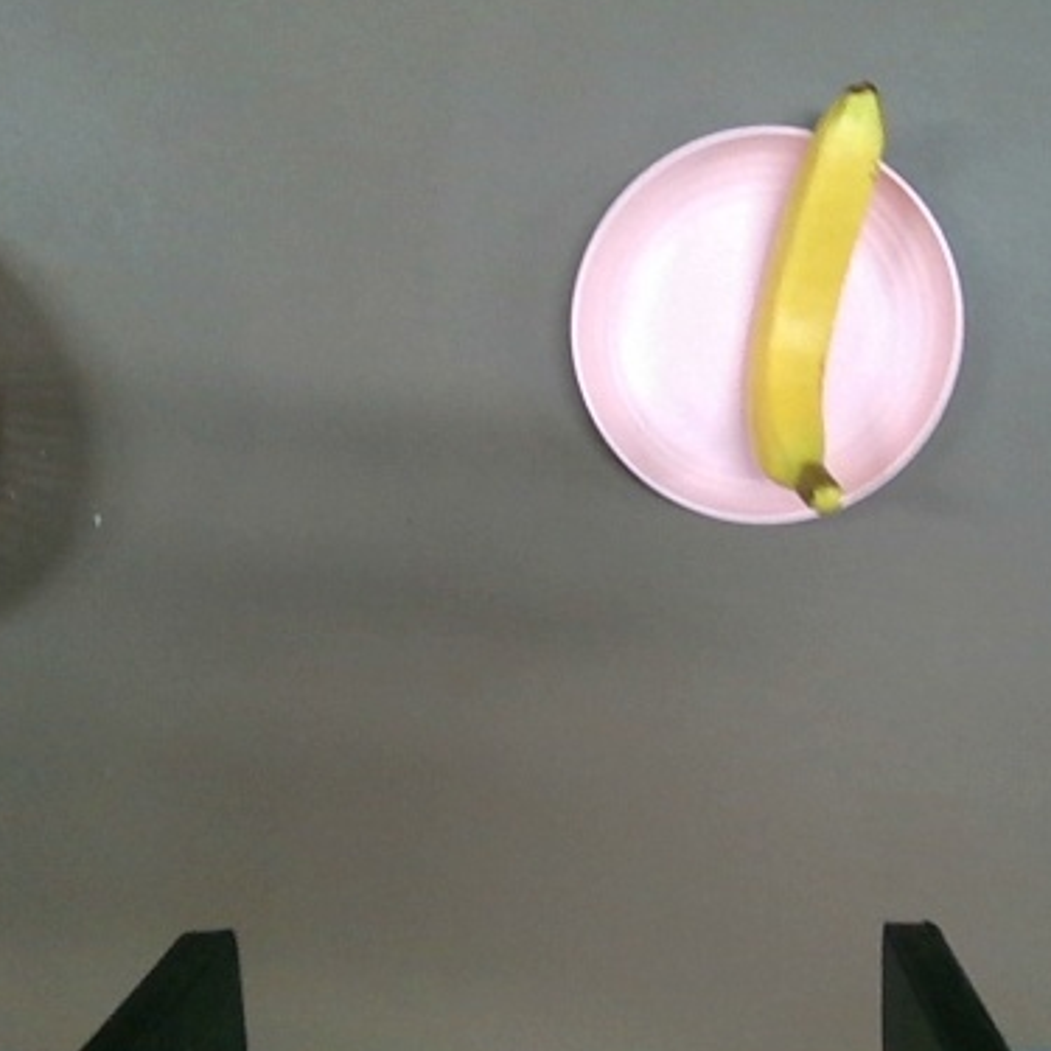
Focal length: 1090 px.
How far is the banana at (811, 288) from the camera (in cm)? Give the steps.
True size ≈ 17.7 cm
Edge pixels: (788, 488), (834, 101)
Size in pixels = √((834 − 788)² + (488 − 101)²) = 390 px
Distance = focal length × true size ÷ size in pixels = 1090 × 17.7 ÷ 390 = 49.5 cm
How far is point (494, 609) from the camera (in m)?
0.613
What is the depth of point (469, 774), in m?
0.637
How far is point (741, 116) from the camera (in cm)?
54.6
